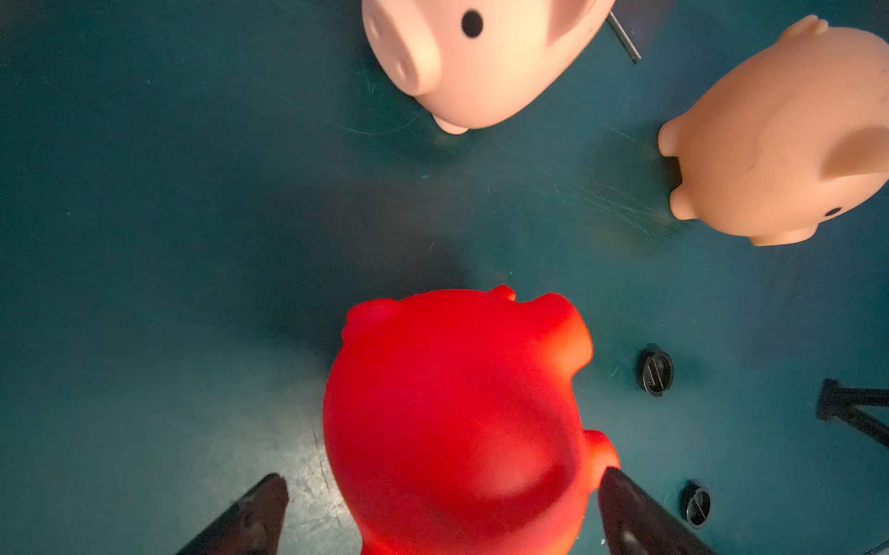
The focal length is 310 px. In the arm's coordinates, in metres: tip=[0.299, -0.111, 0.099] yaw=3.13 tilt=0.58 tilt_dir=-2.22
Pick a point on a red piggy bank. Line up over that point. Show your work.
Red piggy bank: pixel (457, 408)
Where the gripper would land: (440, 462)
Offset right in the image ≈ 0.003 m
Offset up in the image ≈ 0.017 m
Image right, in the arm's axes = (cos(yaw), sin(yaw)) = (cos(3.13), sin(3.13)) = (-1.000, 0.012)
Image up, in the arm's axes = (-sin(yaw), cos(yaw)) = (-0.012, -1.000)
Move = offset right × image right + offset up × image up = 0.003 × (-1.000, 0.012) + 0.017 × (-0.012, -1.000) = (-0.003, -0.017) m
New position = tip + move = (0.299, -0.111) + (-0.003, -0.017) = (0.296, -0.128) m
Distance to move = √((-0.003)² + (-0.017)²) = 0.017 m
Lined up before the move (within 0.02 m)? 0.017 < 0.02, so yes
